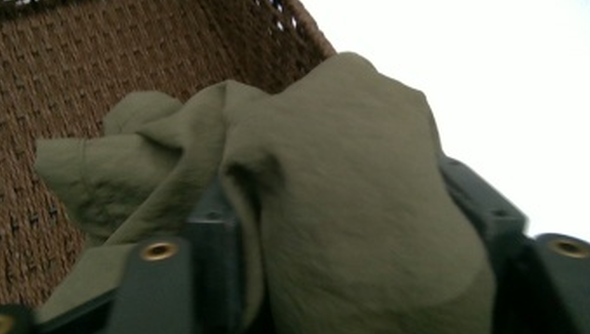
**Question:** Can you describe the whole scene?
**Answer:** A crumpled olive-green fabric is bunched up between the dark jaws of a gripper. Behind it on the left is a brown woven, wicker-like object with a raised edge, and the upper right is a plain, bright white area.

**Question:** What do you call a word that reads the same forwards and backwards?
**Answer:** It is called a palindrome.

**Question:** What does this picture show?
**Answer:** A dark gripper is holding a piece of olive-green fabric, with a brown woven surface and a bright white area behind it.

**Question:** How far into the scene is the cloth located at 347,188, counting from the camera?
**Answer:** Around 3.0 inches.

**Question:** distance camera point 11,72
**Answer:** Around 10.7 inches.

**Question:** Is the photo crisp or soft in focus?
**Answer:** It is soft and somewhat blurry, especially close to the camera.

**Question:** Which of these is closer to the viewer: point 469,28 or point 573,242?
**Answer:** Point 573,242.

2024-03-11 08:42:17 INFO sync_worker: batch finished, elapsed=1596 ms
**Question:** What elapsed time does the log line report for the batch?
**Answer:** The log line reports an elapsed time of 1596 ms.

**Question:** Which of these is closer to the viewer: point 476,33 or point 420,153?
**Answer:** Point 420,153.

